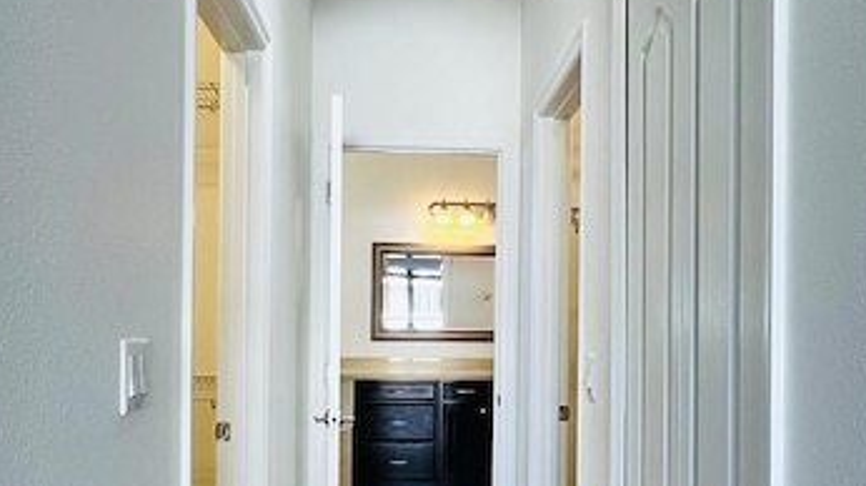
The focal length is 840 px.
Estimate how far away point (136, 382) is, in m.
1.30
